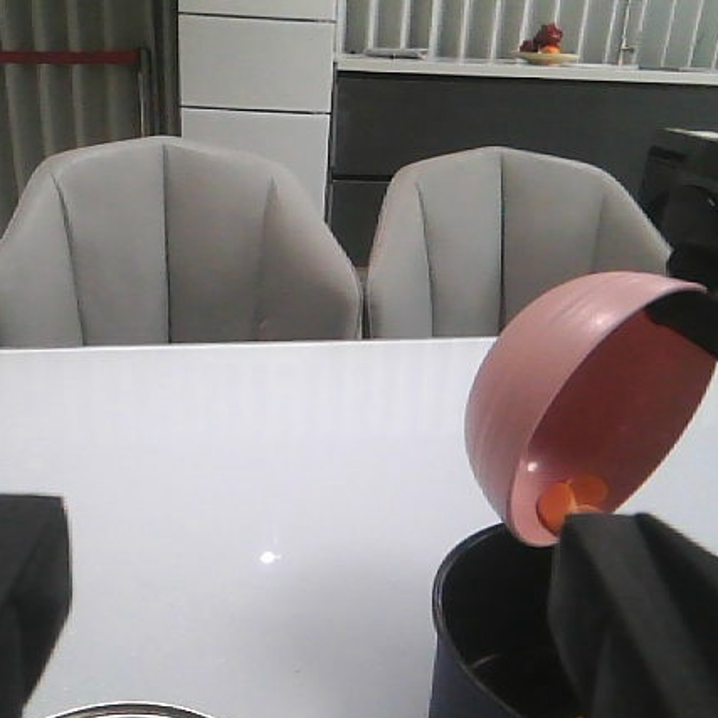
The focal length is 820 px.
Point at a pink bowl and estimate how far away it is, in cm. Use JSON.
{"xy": [586, 387], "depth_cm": 40.1}
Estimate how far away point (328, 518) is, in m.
0.59
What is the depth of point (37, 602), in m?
0.08
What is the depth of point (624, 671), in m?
0.08
